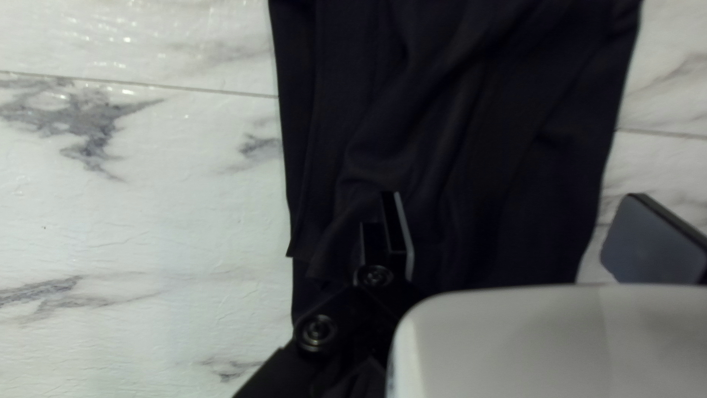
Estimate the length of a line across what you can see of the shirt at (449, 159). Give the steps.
Real span ≈ 18.3 cm
Edge pixels: (285, 159), (605, 159)
Span in the image = 605 - 285 = 320 px
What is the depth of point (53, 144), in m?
0.208
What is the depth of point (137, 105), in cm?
20.2
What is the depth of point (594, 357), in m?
0.066
